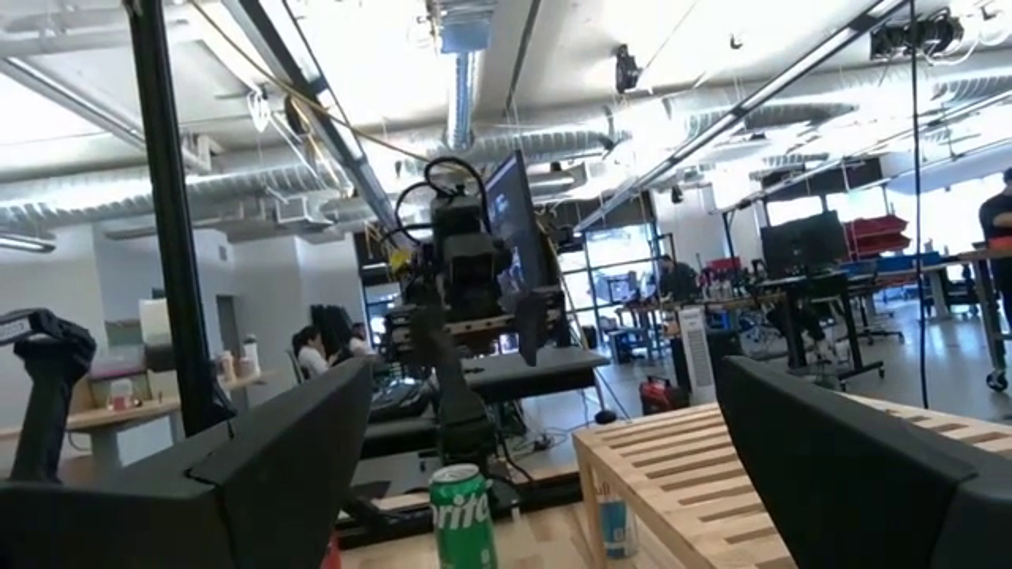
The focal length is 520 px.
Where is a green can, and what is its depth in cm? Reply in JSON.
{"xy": [459, 497], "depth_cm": 55.6}
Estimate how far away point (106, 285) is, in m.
4.195
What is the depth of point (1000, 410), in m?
3.087
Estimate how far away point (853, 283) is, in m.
4.371
